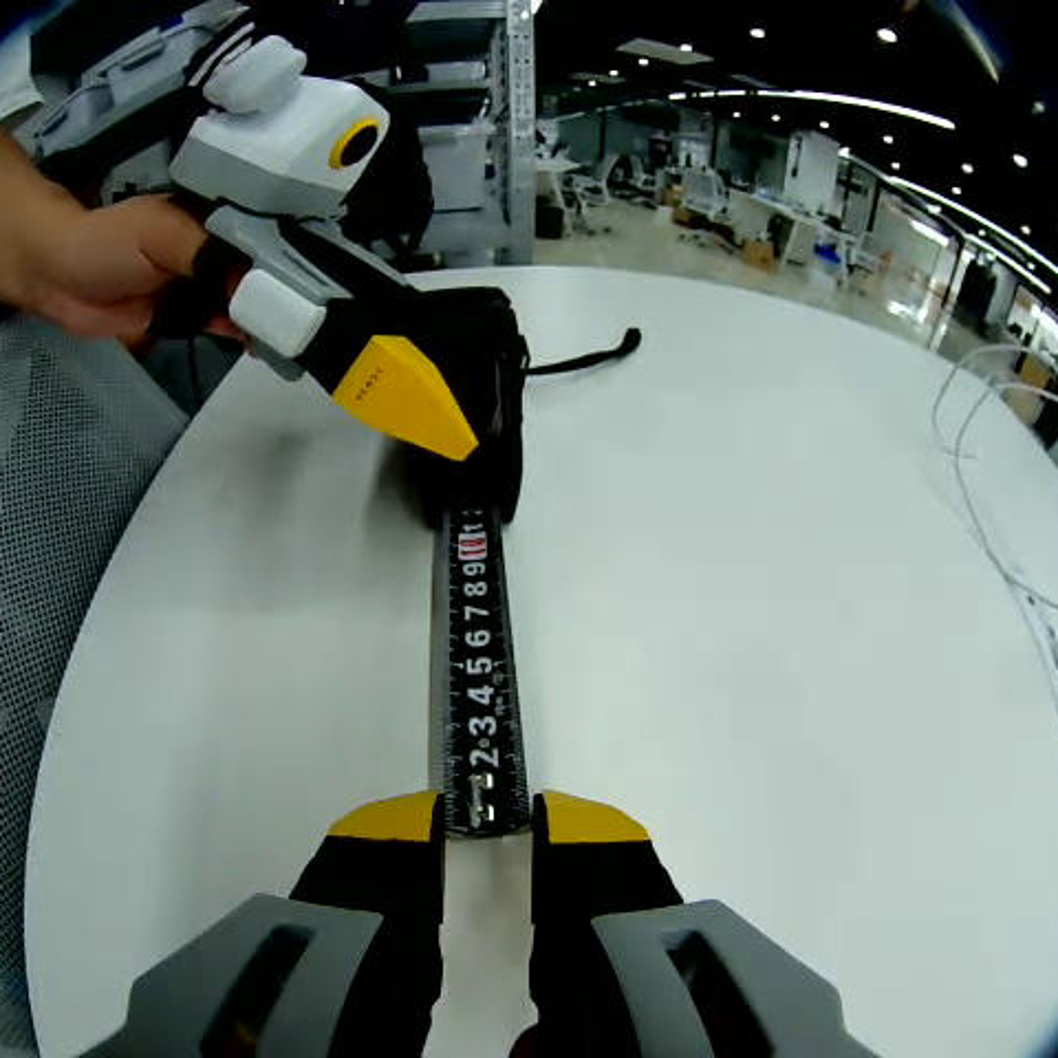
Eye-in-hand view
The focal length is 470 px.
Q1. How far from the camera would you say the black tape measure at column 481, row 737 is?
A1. 0.119 metres

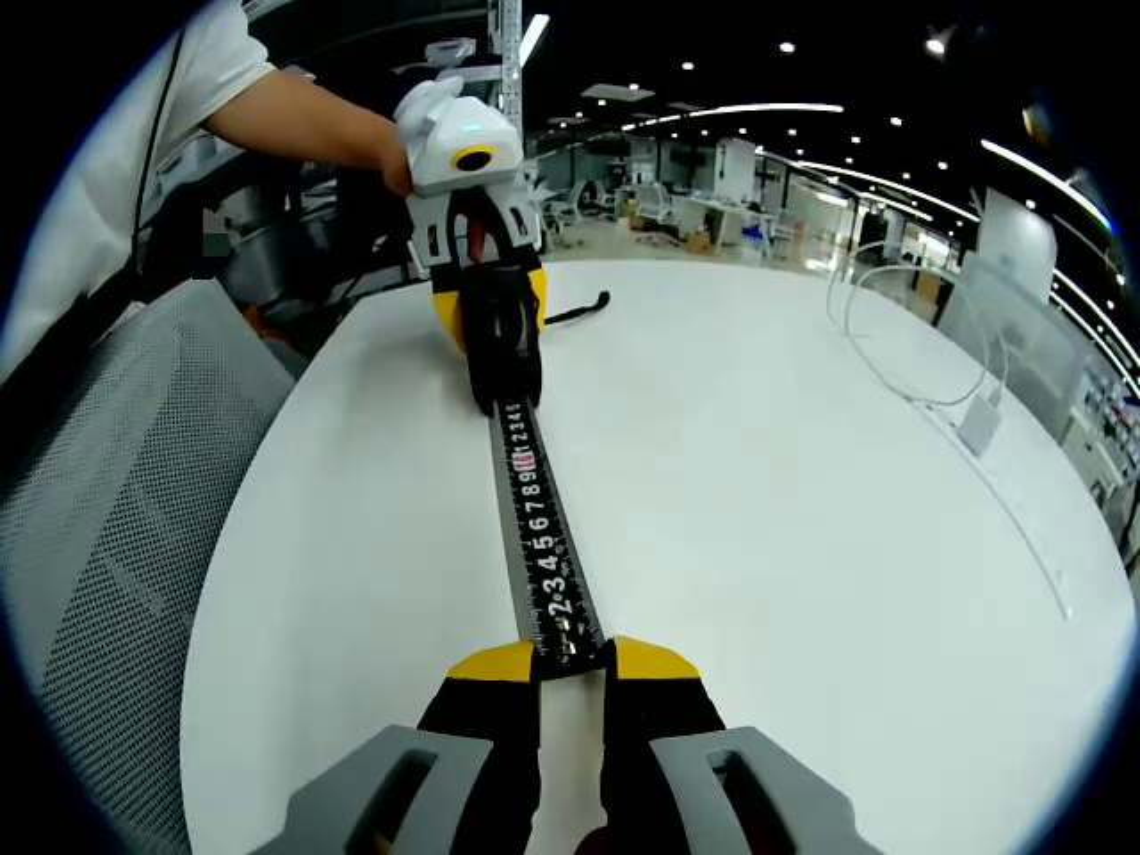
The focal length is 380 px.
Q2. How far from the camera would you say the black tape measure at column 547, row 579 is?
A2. 0.134 metres

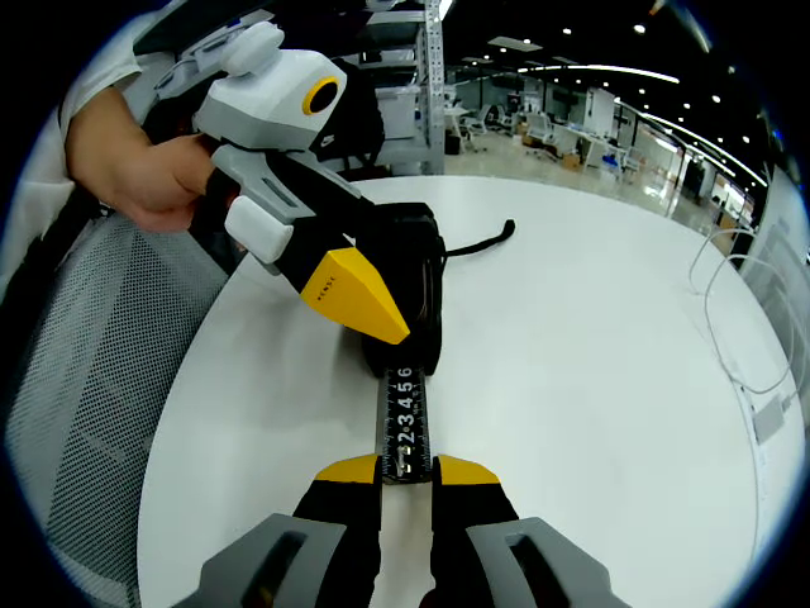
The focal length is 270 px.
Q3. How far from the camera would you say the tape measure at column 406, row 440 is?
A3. 0.115 metres

